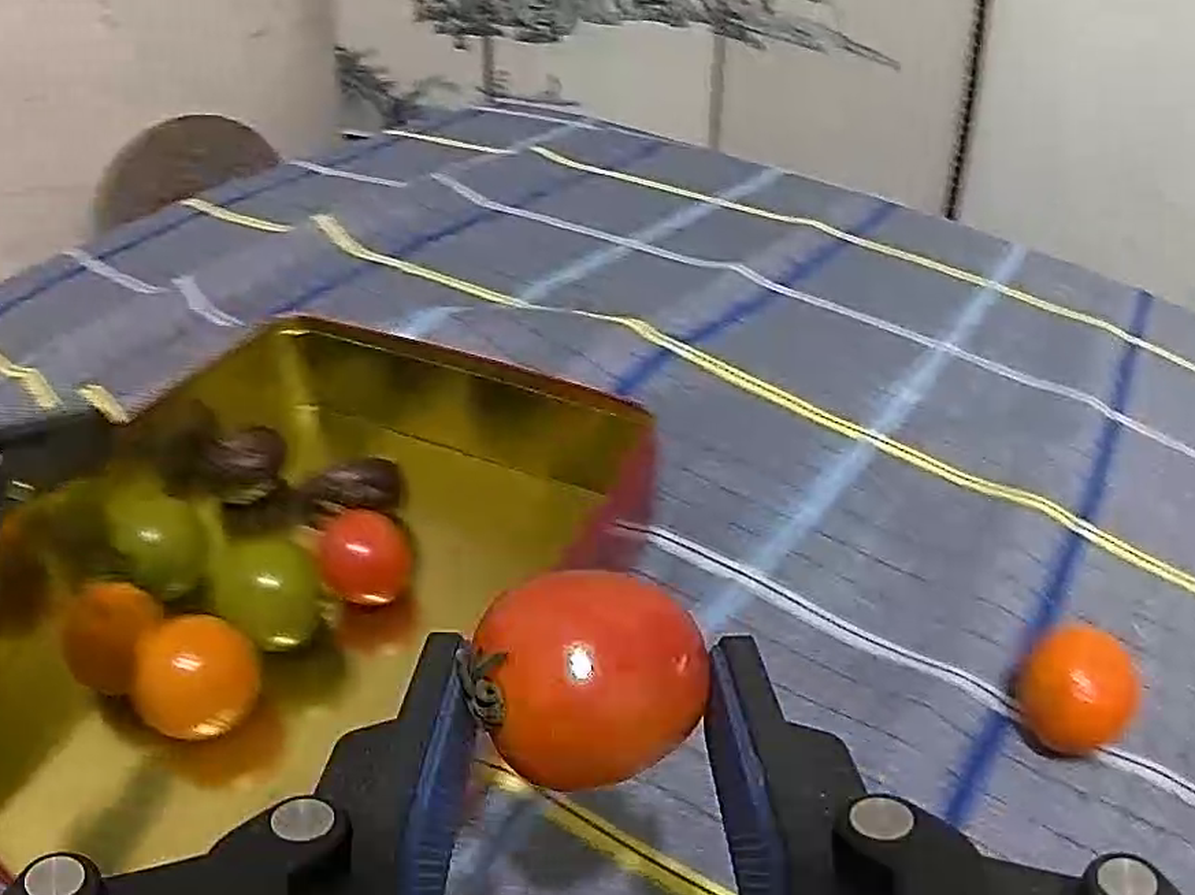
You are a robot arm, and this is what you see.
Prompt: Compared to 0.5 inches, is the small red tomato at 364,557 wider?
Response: Yes.

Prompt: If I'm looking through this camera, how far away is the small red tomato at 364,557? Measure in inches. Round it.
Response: 10 inches.

